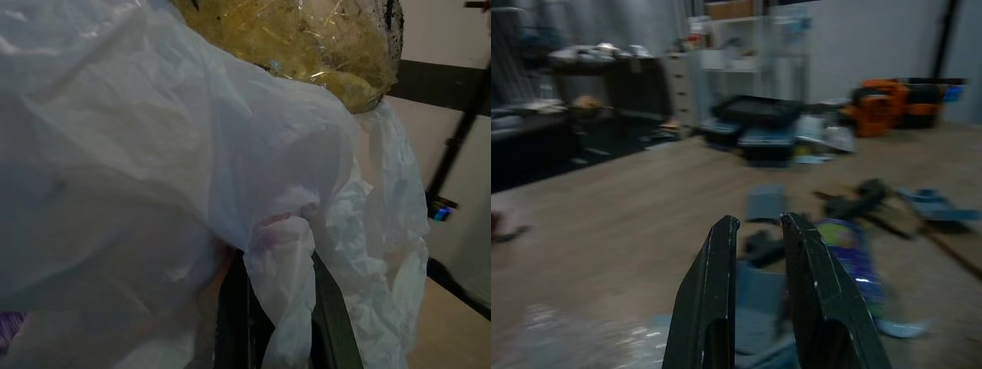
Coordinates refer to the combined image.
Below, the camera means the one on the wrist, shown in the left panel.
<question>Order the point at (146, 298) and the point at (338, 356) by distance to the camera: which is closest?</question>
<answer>the point at (338, 356)</answer>
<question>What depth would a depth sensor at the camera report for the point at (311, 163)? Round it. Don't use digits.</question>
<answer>eight centimetres</answer>
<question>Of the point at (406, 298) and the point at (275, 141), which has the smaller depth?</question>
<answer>the point at (275, 141)</answer>
